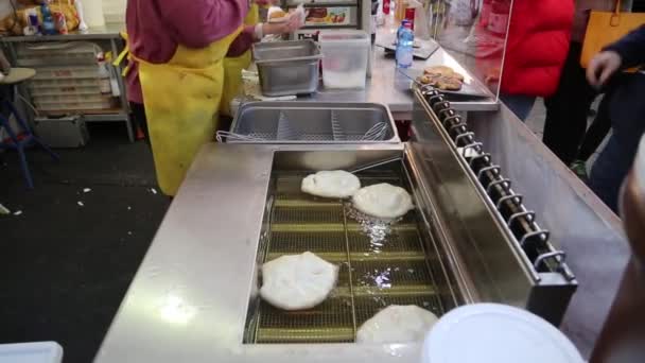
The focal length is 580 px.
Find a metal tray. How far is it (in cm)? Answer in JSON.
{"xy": [314, 122], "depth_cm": 201.2}
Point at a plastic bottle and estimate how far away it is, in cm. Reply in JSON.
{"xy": [405, 47], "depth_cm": 245.0}
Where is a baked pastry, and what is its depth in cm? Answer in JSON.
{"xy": [397, 325], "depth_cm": 126.0}
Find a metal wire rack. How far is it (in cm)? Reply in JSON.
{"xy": [354, 259], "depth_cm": 143.3}
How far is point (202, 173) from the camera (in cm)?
157.3
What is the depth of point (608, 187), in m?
1.903
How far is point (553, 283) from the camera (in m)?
1.034
